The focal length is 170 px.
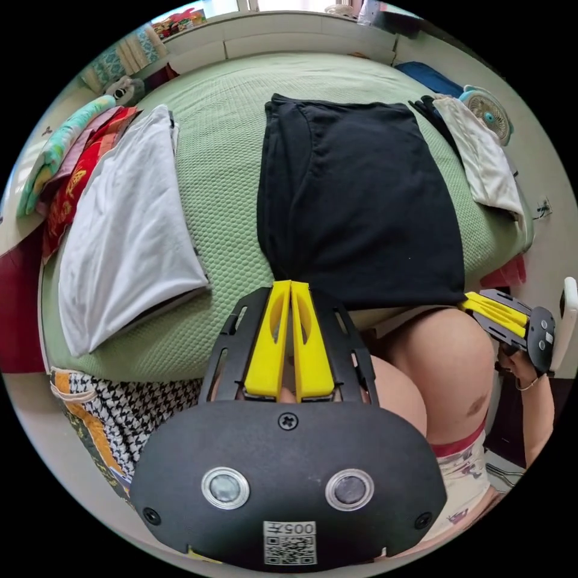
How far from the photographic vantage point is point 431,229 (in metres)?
0.201

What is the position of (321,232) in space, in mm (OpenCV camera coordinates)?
(40, -80, 218)

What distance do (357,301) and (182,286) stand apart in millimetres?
228

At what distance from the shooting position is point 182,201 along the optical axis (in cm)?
21.8

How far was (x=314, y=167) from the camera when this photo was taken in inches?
8.30

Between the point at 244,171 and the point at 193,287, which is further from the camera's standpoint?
the point at 244,171

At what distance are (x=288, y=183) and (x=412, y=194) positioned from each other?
203 mm

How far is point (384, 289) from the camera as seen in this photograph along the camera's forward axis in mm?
211

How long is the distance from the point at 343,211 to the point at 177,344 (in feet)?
1.020

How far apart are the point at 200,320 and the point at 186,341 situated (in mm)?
43

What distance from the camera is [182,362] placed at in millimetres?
225

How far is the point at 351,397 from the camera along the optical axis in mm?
60

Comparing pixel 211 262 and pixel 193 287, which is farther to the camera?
pixel 211 262

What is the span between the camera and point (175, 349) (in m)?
0.215

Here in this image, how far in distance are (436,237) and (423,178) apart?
12.2cm

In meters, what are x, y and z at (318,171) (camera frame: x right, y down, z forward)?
(0.039, -0.178, 0.212)

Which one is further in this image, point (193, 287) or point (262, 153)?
point (262, 153)

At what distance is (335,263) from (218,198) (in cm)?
19.9

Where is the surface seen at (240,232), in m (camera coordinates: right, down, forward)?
(-0.072, -0.084, 0.222)

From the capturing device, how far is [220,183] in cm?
22.1

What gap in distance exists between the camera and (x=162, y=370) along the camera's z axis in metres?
0.226
